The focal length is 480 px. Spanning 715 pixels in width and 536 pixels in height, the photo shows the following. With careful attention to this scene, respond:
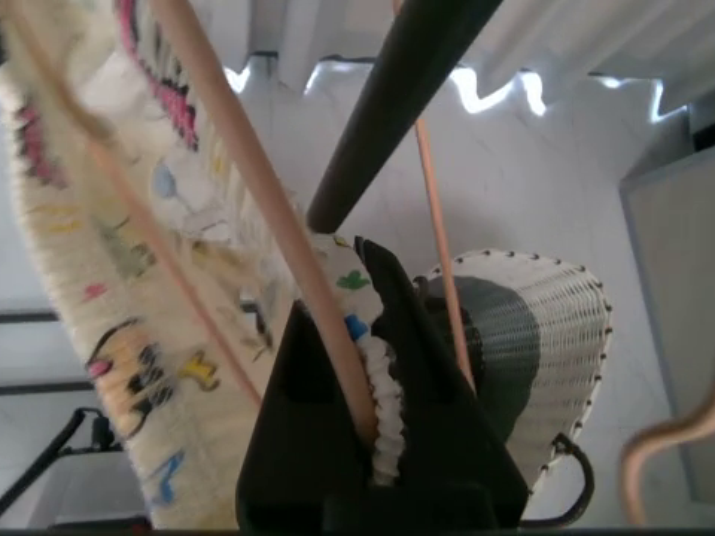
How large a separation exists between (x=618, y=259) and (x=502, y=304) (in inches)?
21.71

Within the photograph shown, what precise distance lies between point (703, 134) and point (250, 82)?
3.870ft

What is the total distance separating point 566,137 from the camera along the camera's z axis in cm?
130.0

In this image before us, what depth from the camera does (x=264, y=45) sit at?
107.1 cm

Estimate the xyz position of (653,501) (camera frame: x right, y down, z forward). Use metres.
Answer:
(0.669, 0.532, 1.167)

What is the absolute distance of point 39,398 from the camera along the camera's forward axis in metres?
0.90

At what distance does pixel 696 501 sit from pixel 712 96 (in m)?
1.00

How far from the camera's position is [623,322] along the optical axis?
1.24 metres

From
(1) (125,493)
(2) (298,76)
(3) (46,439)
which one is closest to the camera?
(1) (125,493)

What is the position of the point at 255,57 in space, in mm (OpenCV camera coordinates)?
(-241, -495, 1120)

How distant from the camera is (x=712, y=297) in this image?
1.13m

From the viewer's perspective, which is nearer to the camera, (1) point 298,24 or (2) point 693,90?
(1) point 298,24

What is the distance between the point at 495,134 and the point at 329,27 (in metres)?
0.50

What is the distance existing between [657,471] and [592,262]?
500mm

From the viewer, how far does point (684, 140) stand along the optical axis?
1.38 meters

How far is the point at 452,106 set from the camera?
1.23 metres

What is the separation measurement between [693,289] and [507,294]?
0.58 meters

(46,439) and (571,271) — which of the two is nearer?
(571,271)

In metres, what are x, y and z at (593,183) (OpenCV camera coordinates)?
(0.596, -0.214, 1.296)

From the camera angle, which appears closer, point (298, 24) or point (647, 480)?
point (298, 24)

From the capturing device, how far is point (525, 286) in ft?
2.72

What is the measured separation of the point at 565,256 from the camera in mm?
1241

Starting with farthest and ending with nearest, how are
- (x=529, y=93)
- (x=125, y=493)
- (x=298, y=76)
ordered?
1. (x=529, y=93)
2. (x=298, y=76)
3. (x=125, y=493)
